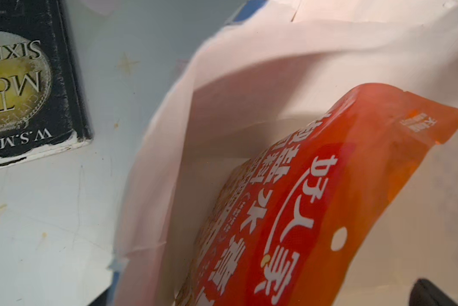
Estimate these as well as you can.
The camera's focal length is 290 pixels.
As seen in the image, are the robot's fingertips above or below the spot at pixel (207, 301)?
above
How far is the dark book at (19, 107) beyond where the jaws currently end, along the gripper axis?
0.210 m
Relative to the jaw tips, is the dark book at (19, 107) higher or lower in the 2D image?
higher
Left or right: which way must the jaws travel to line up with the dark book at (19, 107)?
left
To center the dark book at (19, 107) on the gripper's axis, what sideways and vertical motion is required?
0.258 m to the left; 0.034 m down
